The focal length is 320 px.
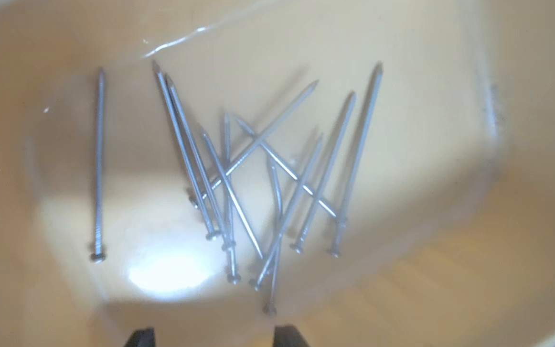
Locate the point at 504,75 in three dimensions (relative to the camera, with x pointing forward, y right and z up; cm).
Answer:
(18.0, 10.9, 4.6)

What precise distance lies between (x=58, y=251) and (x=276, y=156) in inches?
4.00

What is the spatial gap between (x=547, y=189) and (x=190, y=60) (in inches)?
6.96

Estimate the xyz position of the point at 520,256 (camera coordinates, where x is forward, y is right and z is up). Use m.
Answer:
(0.177, 0.110, -0.036)

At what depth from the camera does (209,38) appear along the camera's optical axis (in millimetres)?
128

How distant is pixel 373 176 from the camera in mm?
172

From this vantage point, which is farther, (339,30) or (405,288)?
(405,288)

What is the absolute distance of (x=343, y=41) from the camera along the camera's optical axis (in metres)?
0.151

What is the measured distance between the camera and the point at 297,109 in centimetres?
15.0

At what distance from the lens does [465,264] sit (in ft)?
0.596

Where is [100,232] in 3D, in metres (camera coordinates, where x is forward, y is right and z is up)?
(0.127, -0.076, -0.024)

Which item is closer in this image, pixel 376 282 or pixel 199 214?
pixel 199 214

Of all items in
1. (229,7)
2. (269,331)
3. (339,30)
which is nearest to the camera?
(229,7)

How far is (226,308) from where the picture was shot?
0.158m

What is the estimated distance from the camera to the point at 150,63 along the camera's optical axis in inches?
4.77

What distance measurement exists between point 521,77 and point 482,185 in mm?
54

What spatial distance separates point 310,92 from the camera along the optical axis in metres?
0.150

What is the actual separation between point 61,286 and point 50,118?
6.3 centimetres

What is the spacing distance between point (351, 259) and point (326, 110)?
0.074 metres

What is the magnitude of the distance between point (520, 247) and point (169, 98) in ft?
0.584

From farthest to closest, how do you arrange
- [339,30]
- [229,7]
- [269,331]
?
[269,331]
[339,30]
[229,7]

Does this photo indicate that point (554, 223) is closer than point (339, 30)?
No

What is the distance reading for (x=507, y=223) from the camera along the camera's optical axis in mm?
191
